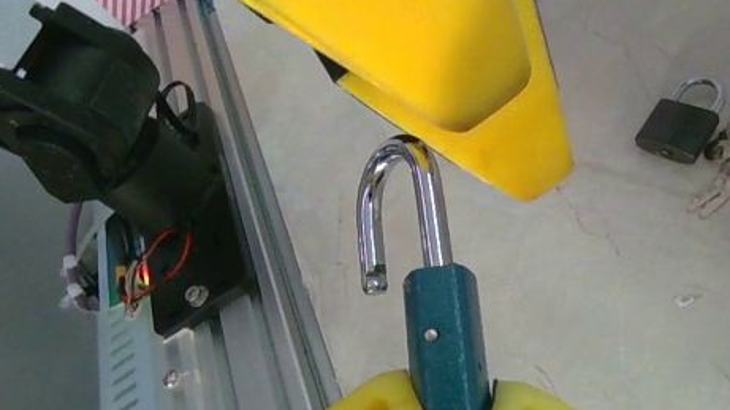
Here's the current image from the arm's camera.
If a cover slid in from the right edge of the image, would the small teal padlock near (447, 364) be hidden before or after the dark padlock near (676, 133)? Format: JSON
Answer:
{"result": "after"}
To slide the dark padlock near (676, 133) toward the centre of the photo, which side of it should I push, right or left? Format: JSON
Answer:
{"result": "right"}
